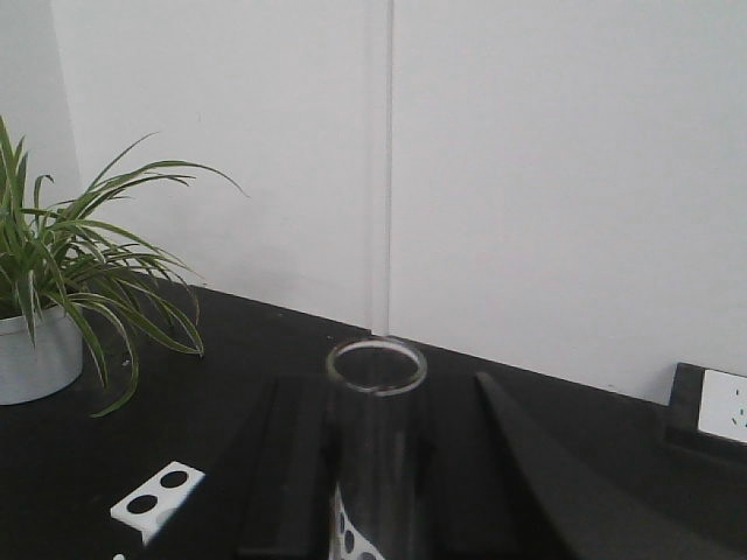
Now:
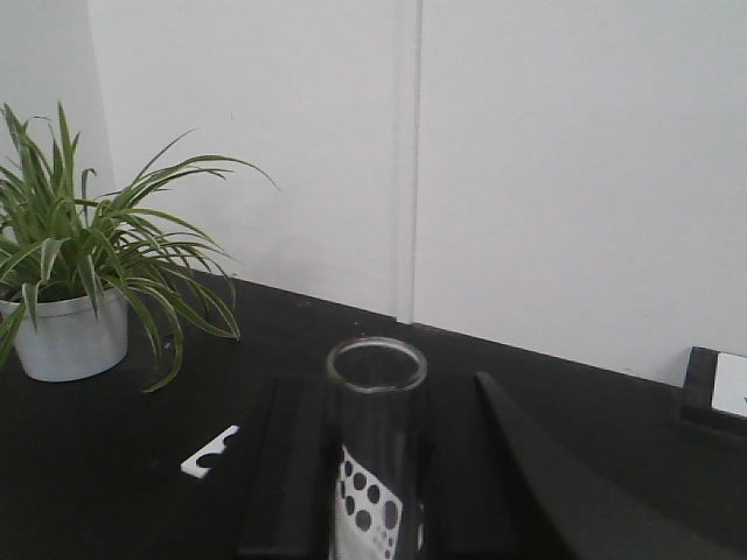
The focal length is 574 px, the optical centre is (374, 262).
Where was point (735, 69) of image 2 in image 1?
[722, 70]
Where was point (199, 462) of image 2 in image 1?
[131, 505]
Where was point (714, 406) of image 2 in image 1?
[700, 428]
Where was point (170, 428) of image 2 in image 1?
[119, 458]
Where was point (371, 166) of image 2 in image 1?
[342, 171]
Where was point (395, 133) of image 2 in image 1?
[366, 137]
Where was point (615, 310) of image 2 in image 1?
[597, 324]
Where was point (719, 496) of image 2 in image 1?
[706, 528]
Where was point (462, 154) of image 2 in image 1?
[437, 159]
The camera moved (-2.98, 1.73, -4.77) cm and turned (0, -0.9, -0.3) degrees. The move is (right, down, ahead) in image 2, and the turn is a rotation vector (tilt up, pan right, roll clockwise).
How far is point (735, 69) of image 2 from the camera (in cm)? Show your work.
Same point in image 1: (722, 70)
Lens distortion: small
With the camera's turn undone = (722, 70) rotated by (0, 0.9, 0.3) degrees = (735, 70)
Shift in y = 70 − 69 = 1 px, too small to triangulate
Estimated depth ≈ 68.3 cm
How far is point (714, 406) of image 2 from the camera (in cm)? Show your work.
Same point in image 1: (700, 428)
Lens distortion: small
With the camera's turn undone = (700, 428) rotated by (0, 0.9, 0.3) degrees = (711, 431)
Shift in y = 431 − 406 = 25 px
Pixels from centre = 431 − 262 = 169 px
Depth = (focal length × move down − pixels from centre × move ahead) ÷ shift = (574 × 1.73 − 169 × (-4.77)) ÷ 25 = (993.02 − (-806.13)) ÷ 25 = 1799.15 ÷ 25 = 72.0 cm
